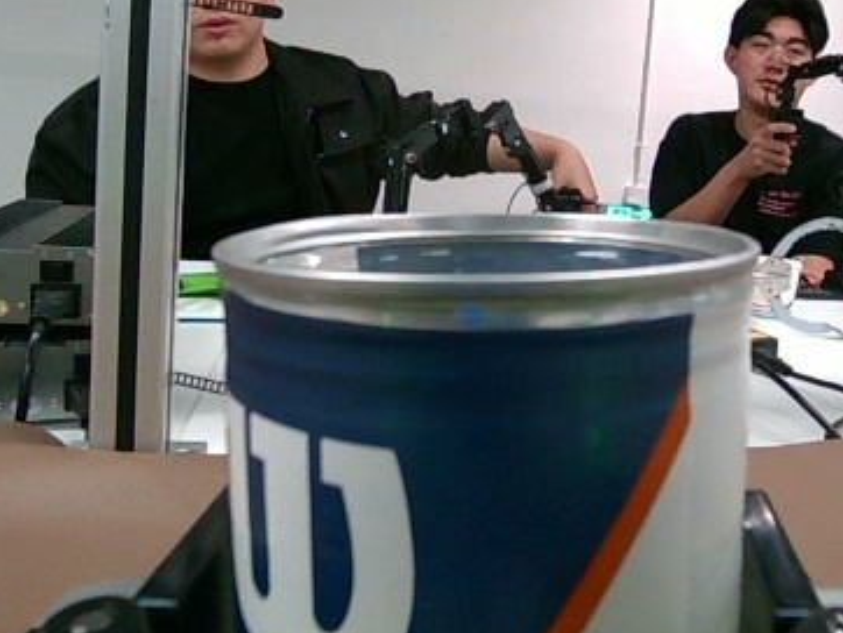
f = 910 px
Give the distance from the end effector fingertips to the can @ (487, 420).
Around 7.7 centimeters to the can @ (487, 420).
